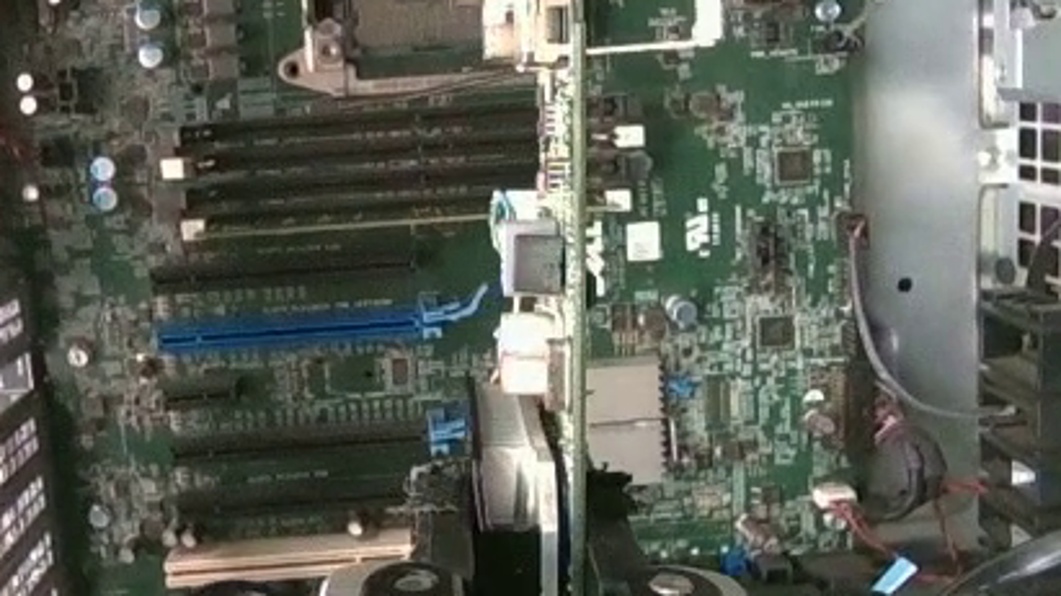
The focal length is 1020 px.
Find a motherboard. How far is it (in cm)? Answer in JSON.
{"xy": [282, 150], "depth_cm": 33.9}
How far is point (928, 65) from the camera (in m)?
0.36
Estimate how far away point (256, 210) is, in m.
0.34
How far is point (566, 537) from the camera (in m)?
0.13
